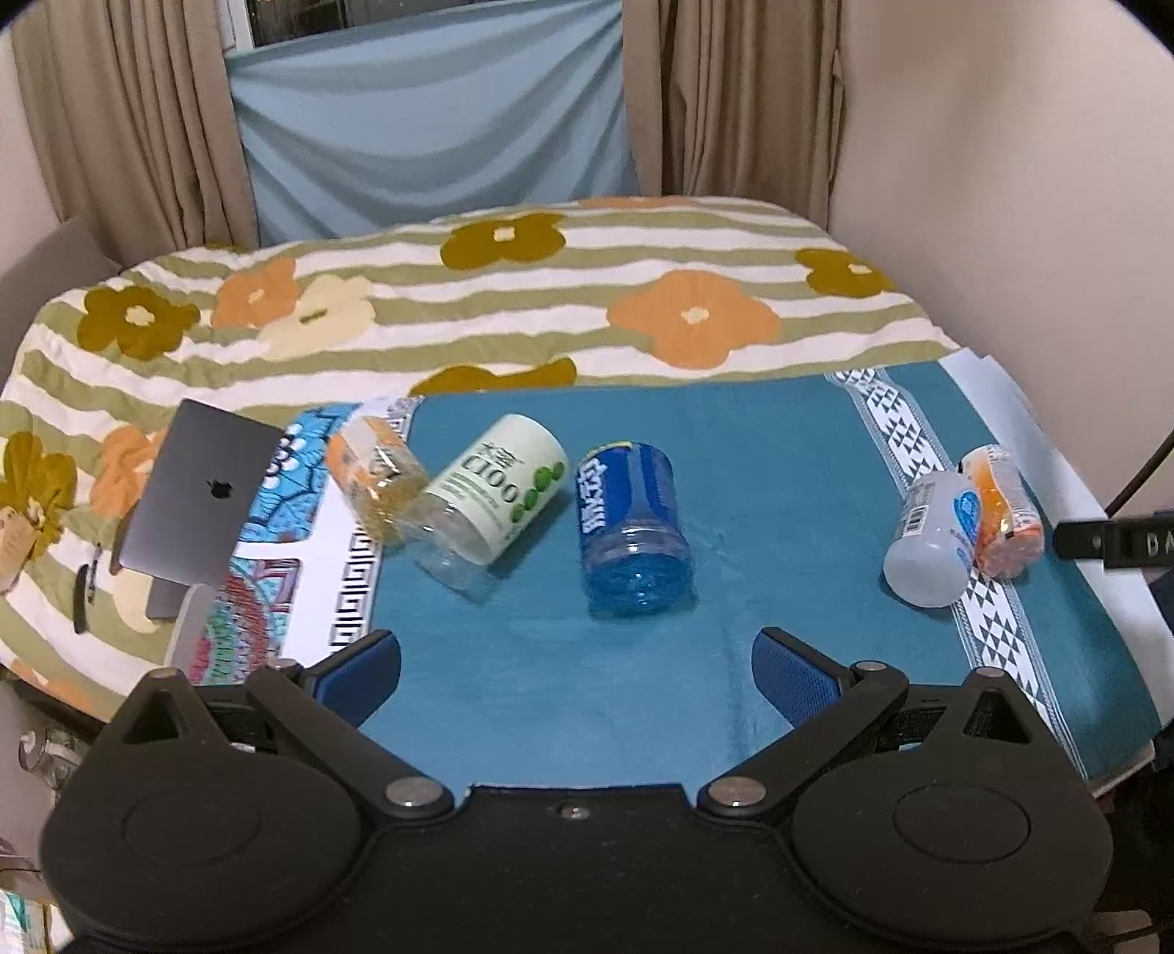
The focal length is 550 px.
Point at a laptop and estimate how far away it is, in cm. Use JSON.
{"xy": [195, 500], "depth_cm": 56.5}
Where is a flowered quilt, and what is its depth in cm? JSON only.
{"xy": [513, 309], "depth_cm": 88.9}
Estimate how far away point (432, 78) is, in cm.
108.9
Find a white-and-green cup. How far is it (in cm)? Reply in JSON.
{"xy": [499, 500], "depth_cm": 32.2}
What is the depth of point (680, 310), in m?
0.865
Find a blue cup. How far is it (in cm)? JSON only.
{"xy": [634, 529], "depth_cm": 29.2}
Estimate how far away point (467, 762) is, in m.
0.274
